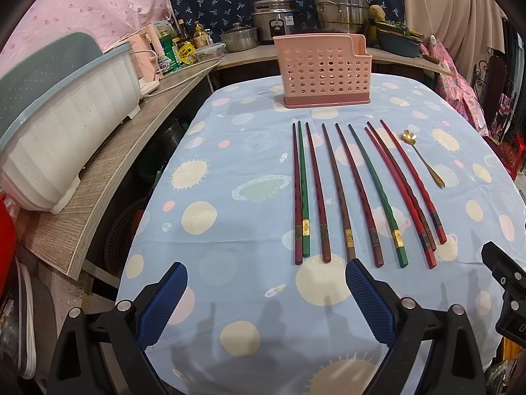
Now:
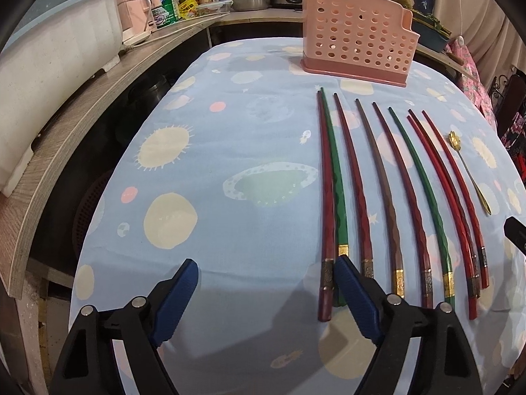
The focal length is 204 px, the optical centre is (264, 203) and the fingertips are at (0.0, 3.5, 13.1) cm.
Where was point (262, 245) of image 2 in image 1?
[257, 223]
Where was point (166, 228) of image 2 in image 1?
[197, 221]
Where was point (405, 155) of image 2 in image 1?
[358, 157]
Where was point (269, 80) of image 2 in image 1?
[259, 119]
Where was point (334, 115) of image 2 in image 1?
[304, 139]
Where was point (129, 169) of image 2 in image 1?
[166, 190]
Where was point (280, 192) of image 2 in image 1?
[267, 192]
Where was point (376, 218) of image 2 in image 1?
[331, 201]
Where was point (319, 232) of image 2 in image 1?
[293, 212]
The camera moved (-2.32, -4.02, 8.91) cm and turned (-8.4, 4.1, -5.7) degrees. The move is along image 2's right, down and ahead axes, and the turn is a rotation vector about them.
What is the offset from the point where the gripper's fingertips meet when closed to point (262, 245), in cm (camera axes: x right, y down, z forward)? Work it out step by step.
In image 1: (257, 223)
Lens distortion: small
Without the rotation = (257, 223) rotated by (8.4, -4.1, 5.7) degrees = (242, 192)
Disparity in y = 192 - 245 = -53 px
Pixels from centre = 192 - 203 = -11 px
Depth = (focal length * move down - pixels from centre * move ahead) / disparity = (204 * (-4.02) - (-11) * 8.91) / (-53) = (-820.08 - (-98.01)) / (-53) = -722.07 / (-53) = 13.6 cm
Right of the camera = (x - centre x) * depth / focal length = (262 - 264) * 13.6 / 204 = -0.1 cm
Down from the camera = (y - centre y) * depth / focal length = (245 - 203) * 13.6 / 204 = 2.8 cm
Offset = (right, down, depth) - fingertips = (-0.1, 2.8, 13.6) - (0.0, 3.5, 13.1) = (-0.1, -0.7, 0.5) cm
Would the fingertips close on that exact spot? maybe
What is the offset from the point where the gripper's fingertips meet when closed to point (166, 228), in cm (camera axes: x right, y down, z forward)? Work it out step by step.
In image 1: (197, 221)
Lens distortion: small
Without the rotation = (197, 221) rotated by (8.4, -4.1, 5.7) degrees = (180, 183)
Disparity in y = 183 - 228 = -45 px
Pixels from centre = 183 - 203 = -20 px
Depth = (focal length * move down - pixels from centre * move ahead) / disparity = (204 * (-4.02) - (-20) * 8.91) / (-45) = (-820.08 - (-178.2)) / (-45) = -641.88 / (-45) = 14.3 cm
Right of the camera: about -7.5 cm
Down from the camera: about 1.9 cm
Offset = (right, down, depth) - fingertips = (-7.5, 1.9, 14.3) - (0.0, 3.5, 13.1) = (-7.5, -1.6, 1.2) cm
Would the fingertips close on that exact spot? no
